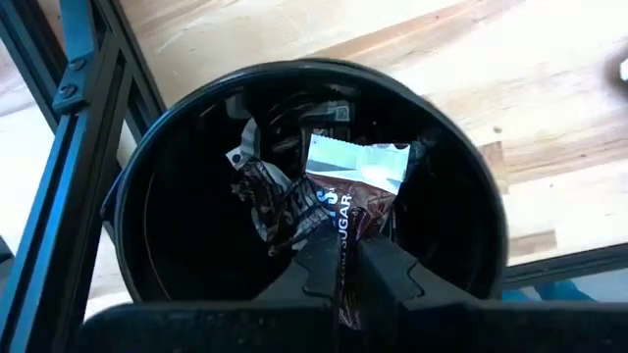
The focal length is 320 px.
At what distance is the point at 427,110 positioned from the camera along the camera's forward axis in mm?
97

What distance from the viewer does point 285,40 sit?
203 millimetres

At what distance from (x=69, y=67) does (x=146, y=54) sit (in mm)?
53

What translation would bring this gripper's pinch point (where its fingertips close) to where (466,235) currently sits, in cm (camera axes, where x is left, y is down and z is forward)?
(-5.0, 0.4, 1.7)

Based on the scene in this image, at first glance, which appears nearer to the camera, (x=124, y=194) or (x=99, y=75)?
(x=124, y=194)

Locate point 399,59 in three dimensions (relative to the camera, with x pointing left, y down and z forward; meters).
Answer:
(-0.052, -0.076, 0.200)

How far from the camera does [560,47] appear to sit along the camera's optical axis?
18.9cm

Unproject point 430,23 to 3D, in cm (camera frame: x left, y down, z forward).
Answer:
(-6.9, -9.5, 19.2)

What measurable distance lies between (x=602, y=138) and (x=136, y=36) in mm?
313

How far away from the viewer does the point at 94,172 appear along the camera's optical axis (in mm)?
152

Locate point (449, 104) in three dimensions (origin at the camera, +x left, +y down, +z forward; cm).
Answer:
(-8.6, -4.9, 20.5)

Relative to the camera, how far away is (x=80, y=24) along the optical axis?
17.8 cm

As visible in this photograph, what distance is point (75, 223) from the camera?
136mm

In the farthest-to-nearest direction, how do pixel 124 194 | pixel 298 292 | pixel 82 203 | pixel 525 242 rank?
pixel 525 242 → pixel 82 203 → pixel 124 194 → pixel 298 292

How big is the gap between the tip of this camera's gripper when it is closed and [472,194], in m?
0.050

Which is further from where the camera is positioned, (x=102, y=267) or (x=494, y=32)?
(x=102, y=267)

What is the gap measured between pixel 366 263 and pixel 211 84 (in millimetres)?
71

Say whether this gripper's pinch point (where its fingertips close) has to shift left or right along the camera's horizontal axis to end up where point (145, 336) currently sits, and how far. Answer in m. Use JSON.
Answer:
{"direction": "left", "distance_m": 0.030}

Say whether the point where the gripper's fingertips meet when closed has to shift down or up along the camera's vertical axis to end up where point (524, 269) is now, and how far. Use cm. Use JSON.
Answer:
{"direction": "down", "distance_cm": 4.8}

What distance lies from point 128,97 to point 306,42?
115mm

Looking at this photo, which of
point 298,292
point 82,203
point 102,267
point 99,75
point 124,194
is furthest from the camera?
point 102,267

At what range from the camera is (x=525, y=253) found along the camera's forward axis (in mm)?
231

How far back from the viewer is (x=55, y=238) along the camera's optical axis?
0.419 feet

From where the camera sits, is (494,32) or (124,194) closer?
(124,194)

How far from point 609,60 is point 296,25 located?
19.0cm

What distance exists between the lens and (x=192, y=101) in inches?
4.04

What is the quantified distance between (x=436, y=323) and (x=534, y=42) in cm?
21.1
